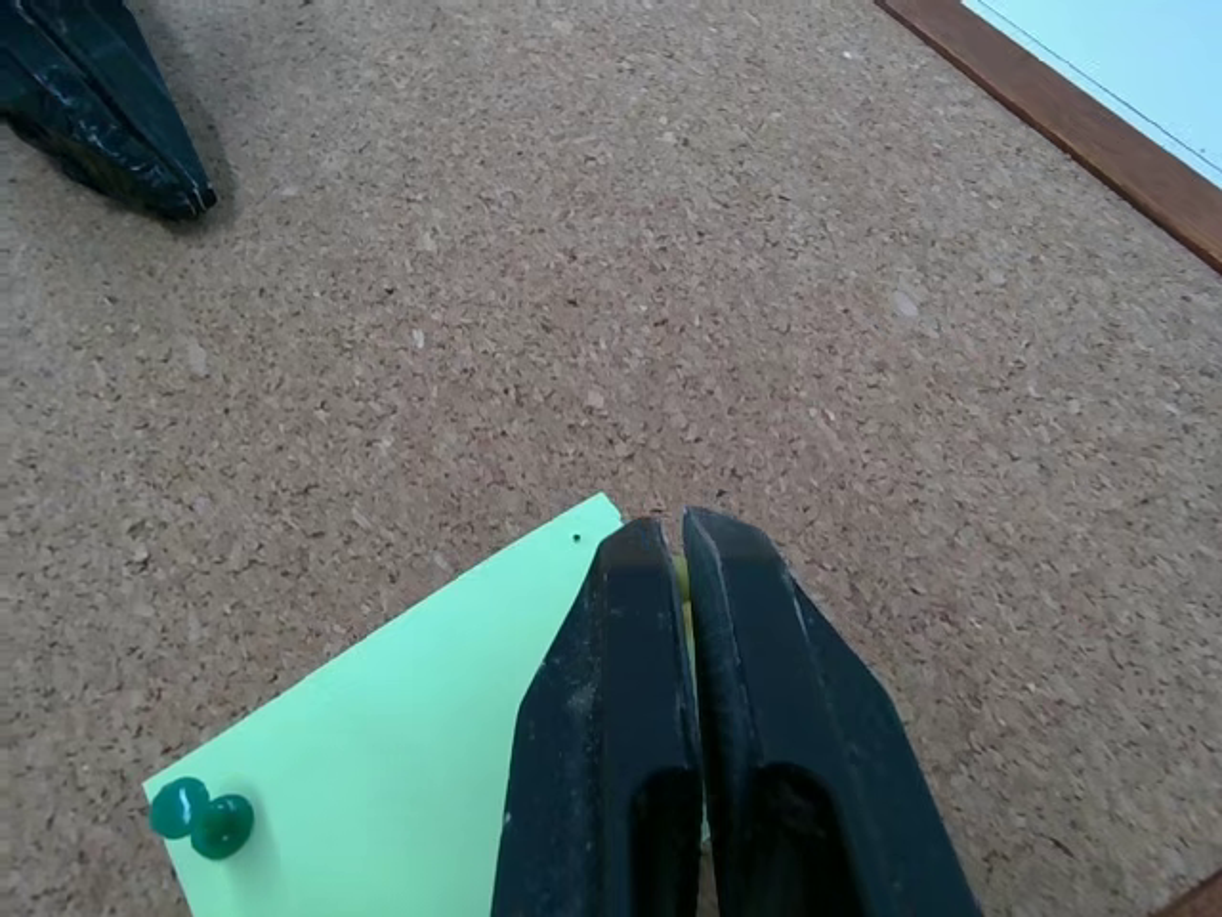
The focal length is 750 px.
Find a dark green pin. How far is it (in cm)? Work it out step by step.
Position in the image: (218, 822)
Opposite edges: (157, 795), (247, 838)
Size in the image = sqrt((247 - 157)**2 + (838 - 795)**2) = 100 px
Actual size ~ 1.3 cm
Distance = focal length * actual size / size in the image = 750 * 1.3 / 100 = 9.8 cm
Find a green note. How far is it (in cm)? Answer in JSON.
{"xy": [371, 772], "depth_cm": 10.3}
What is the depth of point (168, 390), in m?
0.135
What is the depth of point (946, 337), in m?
0.142
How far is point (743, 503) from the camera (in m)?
0.124
